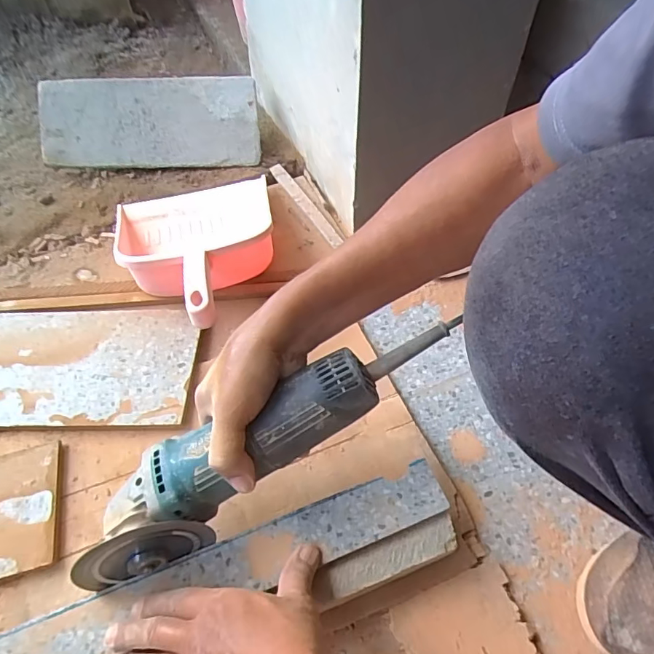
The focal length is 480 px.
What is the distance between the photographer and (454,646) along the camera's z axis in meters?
0.389

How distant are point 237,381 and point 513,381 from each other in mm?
223

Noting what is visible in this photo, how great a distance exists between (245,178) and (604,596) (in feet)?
2.212

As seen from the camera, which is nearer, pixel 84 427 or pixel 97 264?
pixel 84 427

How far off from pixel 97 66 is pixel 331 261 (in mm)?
890

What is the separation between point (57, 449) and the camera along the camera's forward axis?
49.6 centimetres

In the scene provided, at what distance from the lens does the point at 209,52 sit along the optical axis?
98.6cm

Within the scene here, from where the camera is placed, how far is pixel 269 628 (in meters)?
0.282

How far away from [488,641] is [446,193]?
36.2cm

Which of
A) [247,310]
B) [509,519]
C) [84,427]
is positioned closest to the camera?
[509,519]

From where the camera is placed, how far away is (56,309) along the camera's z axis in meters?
0.613

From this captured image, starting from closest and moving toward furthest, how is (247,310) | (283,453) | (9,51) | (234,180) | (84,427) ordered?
(283,453) < (84,427) < (247,310) < (234,180) < (9,51)

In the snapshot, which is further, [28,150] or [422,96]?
[28,150]

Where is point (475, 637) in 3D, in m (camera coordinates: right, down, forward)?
(0.122, 0.256, 0.392)

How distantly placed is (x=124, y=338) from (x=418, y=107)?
450 millimetres

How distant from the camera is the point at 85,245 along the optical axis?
0.691 metres

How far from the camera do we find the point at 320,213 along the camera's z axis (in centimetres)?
69.6

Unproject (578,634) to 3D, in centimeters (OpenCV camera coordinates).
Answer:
(21.2, 25.9, 40.0)

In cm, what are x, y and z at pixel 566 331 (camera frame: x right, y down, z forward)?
(7.8, 0.2, 15.5)

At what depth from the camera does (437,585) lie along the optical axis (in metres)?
0.419

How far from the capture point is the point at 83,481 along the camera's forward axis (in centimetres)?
48.5

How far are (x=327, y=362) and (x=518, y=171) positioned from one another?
0.658ft
